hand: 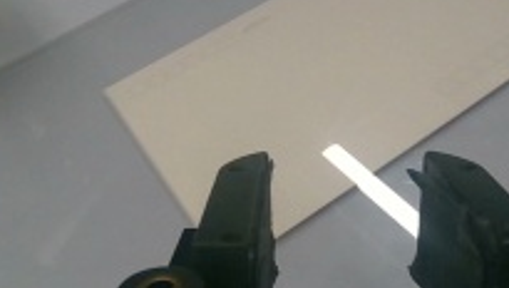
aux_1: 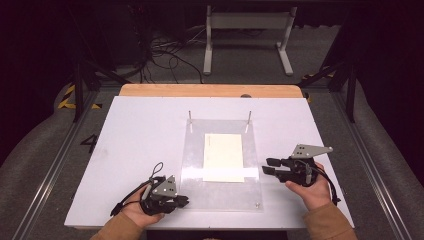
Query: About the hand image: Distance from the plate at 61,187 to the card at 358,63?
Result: 143mm.
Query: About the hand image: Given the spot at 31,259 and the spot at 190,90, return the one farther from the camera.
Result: The spot at 190,90.
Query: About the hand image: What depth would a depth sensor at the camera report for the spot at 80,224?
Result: 224mm.
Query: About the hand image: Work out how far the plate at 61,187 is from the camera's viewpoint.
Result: 240mm.
